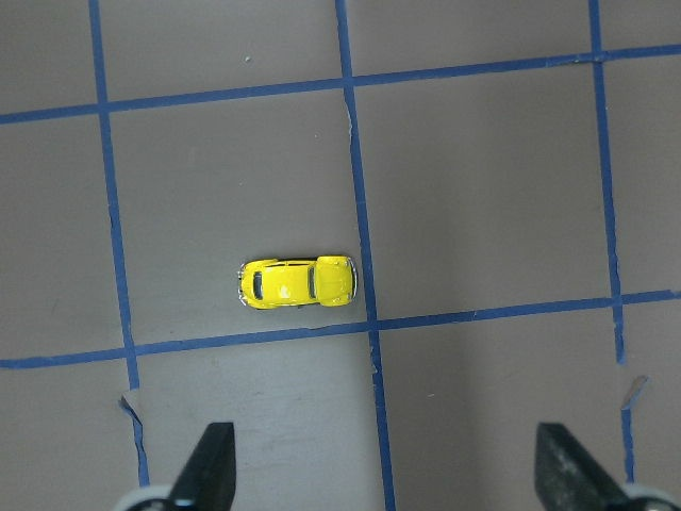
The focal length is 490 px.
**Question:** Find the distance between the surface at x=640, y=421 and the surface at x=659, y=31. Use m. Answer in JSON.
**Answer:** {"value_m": 0.388}

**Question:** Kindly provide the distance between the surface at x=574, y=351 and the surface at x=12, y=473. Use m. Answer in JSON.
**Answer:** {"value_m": 0.580}

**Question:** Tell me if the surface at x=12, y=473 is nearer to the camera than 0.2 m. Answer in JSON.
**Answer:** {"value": false}

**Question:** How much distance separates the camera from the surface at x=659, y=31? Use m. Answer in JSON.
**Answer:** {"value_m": 0.482}

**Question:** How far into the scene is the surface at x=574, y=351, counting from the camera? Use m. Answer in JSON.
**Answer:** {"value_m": 0.491}

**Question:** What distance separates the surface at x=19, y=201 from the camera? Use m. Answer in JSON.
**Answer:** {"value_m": 0.490}

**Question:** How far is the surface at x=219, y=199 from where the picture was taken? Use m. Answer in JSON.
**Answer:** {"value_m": 0.490}

